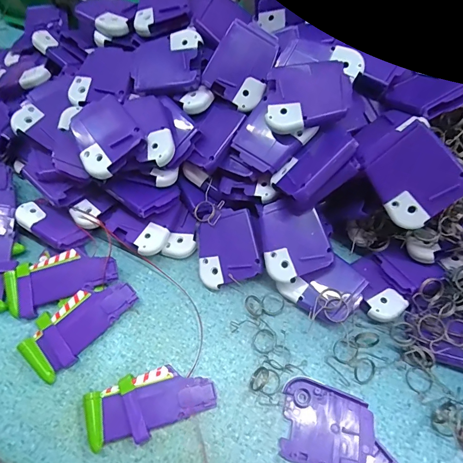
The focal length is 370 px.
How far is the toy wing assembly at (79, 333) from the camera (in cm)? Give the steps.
Edges: (36, 374), (127, 284)
Physical span ~ 9.9 cm
Apparent span = sqrt((127 - 36)**2 + (374 - 284)**2) = 128 px
Distance = focal length * physical span / apparent span = 370 * 9.9 / 128 = 28.6 cm
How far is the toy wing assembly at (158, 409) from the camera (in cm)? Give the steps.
Edges: (87, 439), (213, 382)
Physical span ~ 9.8 cm
Apparent span = sqrt((213 - 87)**2 + (439 - 382)**2) = 138 px
Distance = focal length * physical span / apparent span = 370 * 9.8 / 138 = 26.3 cm
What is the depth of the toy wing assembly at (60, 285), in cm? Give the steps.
Edges: (7, 308), (113, 258)
Physical span ~ 9.7 cm
Apparent span = sqrt((113 - 7)**2 + (308 - 258)**2) = 117 px
Distance = focal length * physical span / apparent span = 370 * 9.7 / 117 = 30.7 cm
